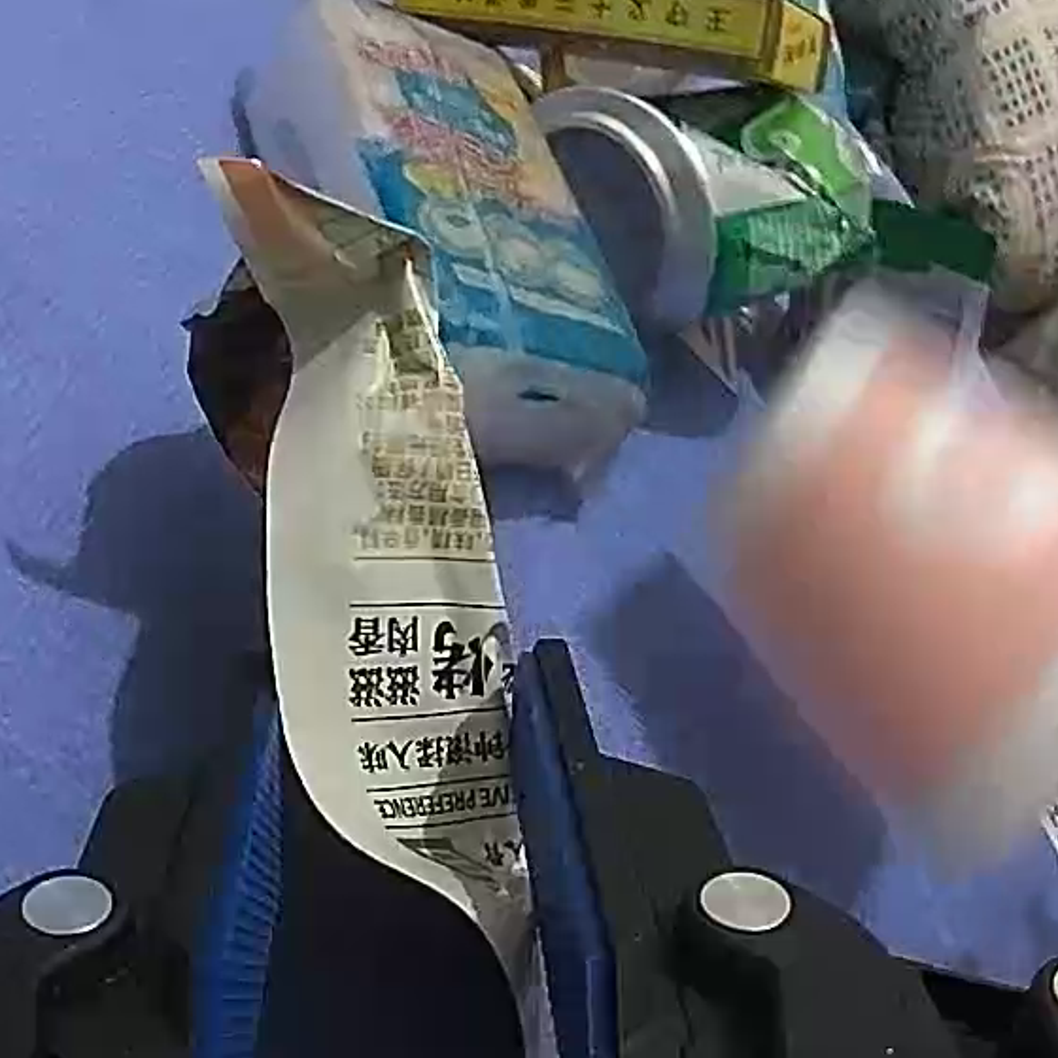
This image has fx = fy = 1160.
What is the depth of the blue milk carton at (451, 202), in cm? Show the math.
Physical span ≈ 10.8 cm
Edge pixels: (298, 1), (627, 435)
Span in the image = √((627 - 298)² + (435 - 1)²) = 545 px
Distance from the camera = focal length · physical span / span in the image = 1160 · 10.8 / 545 = 23.0 cm
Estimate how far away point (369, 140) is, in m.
0.205
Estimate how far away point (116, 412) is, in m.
0.174
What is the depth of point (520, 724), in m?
0.106
